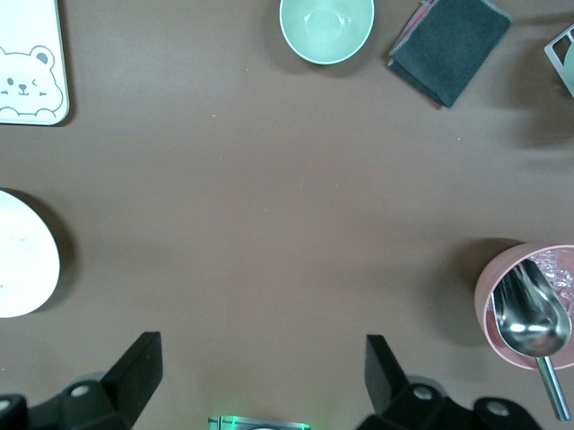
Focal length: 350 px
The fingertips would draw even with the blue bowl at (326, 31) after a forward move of 34 cm.
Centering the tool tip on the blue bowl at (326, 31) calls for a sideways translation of 6 cm to the right.
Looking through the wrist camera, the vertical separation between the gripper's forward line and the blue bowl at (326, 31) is 28 cm up.
